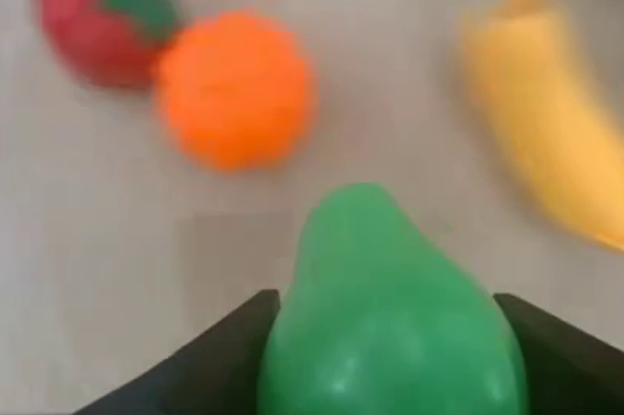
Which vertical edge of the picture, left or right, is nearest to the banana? right
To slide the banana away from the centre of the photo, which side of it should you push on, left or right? left
